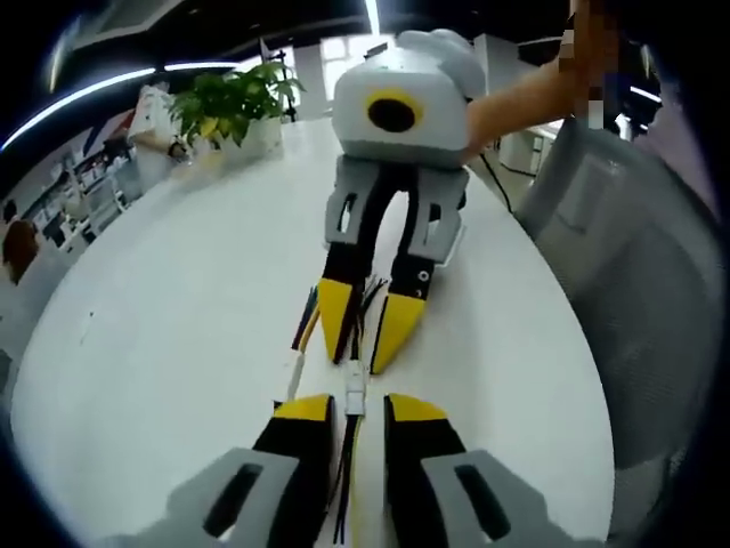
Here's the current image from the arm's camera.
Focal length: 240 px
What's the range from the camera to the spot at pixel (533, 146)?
The depth is 258.4 cm.
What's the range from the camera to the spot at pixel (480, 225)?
The depth is 25.0 cm.
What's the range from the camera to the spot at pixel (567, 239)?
The depth is 23.6 cm.
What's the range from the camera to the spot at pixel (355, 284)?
The depth is 13.8 cm.
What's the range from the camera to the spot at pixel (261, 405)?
The depth is 12.3 cm.
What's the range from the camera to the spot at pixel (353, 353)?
The depth is 14.5 cm.
